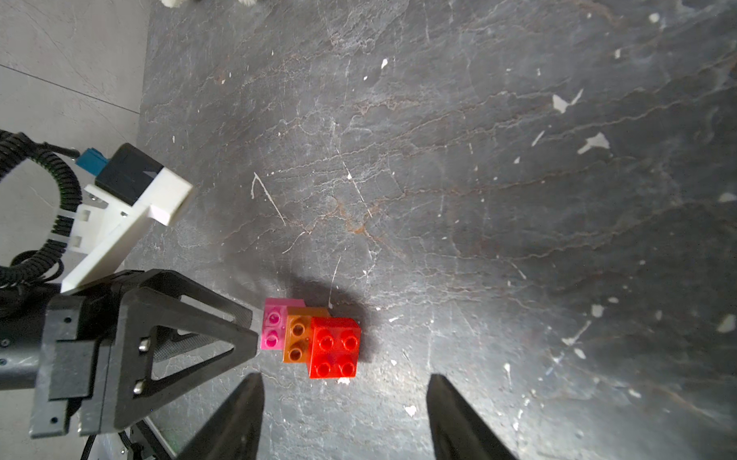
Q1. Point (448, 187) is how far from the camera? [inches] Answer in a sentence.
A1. The camera is 6.6 inches from point (448, 187).

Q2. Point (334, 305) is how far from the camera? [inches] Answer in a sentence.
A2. The camera is 8.2 inches from point (334, 305).

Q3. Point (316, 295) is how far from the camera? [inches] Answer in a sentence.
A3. The camera is 8.6 inches from point (316, 295).

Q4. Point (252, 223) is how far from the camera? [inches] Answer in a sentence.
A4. The camera is 10.3 inches from point (252, 223).

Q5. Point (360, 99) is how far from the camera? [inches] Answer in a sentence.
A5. The camera is 8.1 inches from point (360, 99).

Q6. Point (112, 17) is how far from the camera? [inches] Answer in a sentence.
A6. The camera is 17.9 inches from point (112, 17).

